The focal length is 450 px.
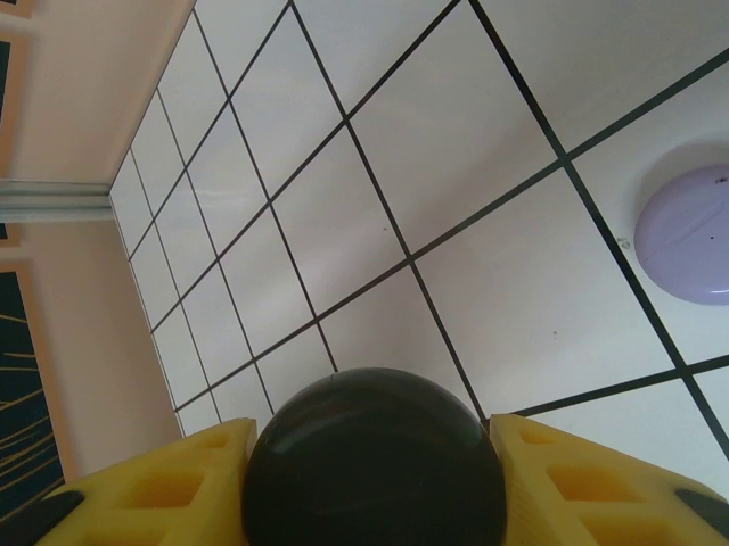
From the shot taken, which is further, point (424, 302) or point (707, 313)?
point (424, 302)

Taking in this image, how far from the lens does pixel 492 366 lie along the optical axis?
23.6 centimetres

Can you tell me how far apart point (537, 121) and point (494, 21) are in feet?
0.176

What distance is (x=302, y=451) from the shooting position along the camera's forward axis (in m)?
0.077

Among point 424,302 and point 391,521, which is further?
point 424,302

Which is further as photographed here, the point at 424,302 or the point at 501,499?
the point at 424,302

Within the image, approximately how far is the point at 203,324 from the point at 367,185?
26.2 centimetres

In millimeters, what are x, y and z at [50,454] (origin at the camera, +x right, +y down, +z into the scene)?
(-350, 198, 497)

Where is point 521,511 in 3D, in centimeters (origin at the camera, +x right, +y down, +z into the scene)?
(2.5, 3.7, 7.1)

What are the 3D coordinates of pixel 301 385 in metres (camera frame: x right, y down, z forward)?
(-0.049, 0.084, 0.353)

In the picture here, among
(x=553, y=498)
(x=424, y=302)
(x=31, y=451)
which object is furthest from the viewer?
(x=31, y=451)

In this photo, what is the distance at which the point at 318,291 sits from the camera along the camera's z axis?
0.325 metres

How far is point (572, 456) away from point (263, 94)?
335 mm

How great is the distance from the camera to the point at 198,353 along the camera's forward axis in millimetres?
473

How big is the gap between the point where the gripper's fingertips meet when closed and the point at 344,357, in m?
0.223

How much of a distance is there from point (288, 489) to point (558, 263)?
171 mm

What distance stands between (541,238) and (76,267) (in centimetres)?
60.3

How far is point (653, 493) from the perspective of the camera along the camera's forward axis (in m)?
0.062

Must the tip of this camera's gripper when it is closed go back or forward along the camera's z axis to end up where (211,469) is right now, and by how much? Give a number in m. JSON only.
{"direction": "back", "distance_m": 0.023}

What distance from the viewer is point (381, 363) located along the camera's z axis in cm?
29.2

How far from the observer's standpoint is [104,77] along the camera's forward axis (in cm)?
46.9

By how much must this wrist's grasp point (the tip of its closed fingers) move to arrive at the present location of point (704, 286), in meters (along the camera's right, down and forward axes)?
(0.117, -0.031, 0.062)

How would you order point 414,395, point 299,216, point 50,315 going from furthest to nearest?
point 50,315 → point 299,216 → point 414,395

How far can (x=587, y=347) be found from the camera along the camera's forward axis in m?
0.202

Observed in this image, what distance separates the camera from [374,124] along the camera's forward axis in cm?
27.1

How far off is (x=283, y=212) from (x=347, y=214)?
7.0 centimetres

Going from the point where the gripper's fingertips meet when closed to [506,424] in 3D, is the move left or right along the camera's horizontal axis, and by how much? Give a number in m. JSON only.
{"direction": "right", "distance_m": 0.025}
